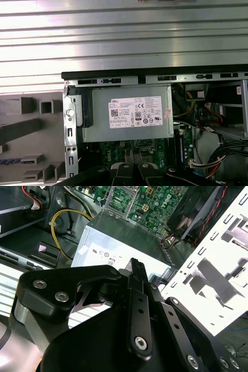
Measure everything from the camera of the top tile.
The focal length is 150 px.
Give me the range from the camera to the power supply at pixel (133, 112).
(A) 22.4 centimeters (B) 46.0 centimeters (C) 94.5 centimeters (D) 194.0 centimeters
(A) 22.4 centimeters
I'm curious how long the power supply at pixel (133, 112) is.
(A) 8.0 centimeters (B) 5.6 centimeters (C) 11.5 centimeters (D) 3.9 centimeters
(C) 11.5 centimeters
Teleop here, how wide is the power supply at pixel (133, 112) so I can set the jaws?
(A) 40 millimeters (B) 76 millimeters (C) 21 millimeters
(B) 76 millimeters
